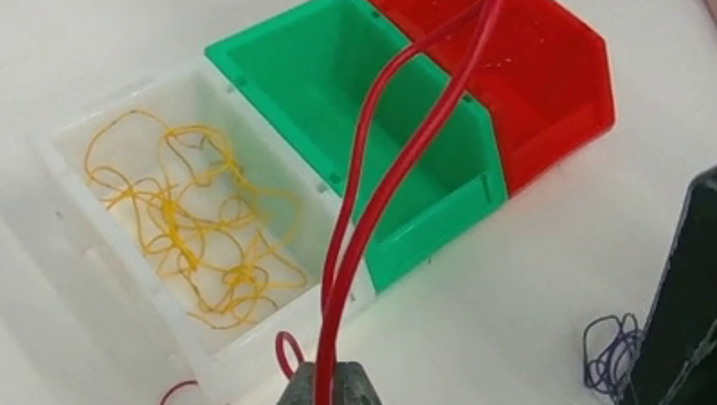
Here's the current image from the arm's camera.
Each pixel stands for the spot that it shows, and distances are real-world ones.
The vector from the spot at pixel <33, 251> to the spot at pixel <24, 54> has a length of 17 cm.
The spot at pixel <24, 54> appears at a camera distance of 57 cm.
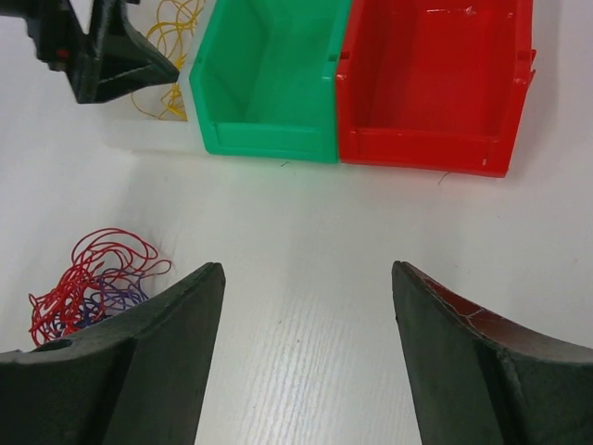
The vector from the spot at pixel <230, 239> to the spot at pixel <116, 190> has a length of 15 cm.
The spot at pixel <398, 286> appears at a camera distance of 14 cm.
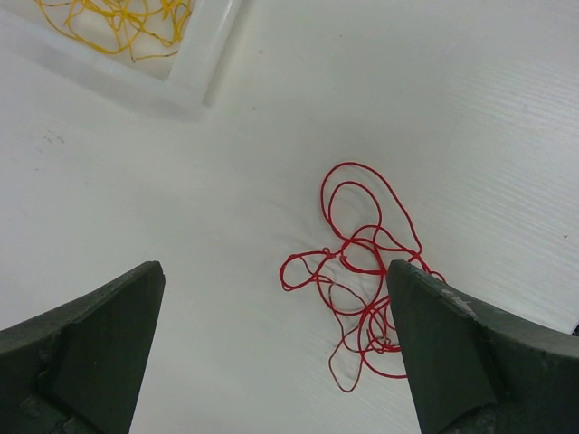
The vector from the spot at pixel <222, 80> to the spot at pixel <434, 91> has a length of 16 cm.
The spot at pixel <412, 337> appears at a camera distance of 12 cm.
